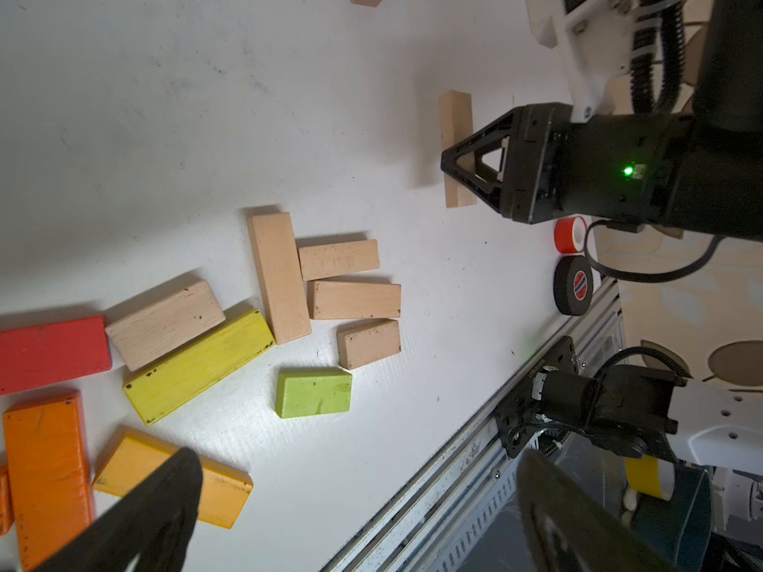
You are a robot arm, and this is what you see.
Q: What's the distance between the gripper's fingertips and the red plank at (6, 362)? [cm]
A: Approx. 18.7 centimeters
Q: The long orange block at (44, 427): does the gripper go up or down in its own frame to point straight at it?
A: Down
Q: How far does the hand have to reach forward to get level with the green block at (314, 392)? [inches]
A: Approx. 4.9 inches
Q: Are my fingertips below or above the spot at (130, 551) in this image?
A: Above
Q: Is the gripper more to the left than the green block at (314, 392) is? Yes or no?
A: No
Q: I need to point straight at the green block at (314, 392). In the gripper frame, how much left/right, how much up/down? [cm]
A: Left 3.5 centimeters, then down 9.5 centimeters
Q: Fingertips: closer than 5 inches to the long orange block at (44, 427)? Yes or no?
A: No
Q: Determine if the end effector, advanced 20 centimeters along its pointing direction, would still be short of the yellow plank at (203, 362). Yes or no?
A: No
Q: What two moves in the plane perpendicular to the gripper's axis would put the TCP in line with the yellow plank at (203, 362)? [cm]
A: Left 10.1 centimeters, then down 4.8 centimeters
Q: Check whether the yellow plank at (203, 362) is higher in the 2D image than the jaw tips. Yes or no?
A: Yes
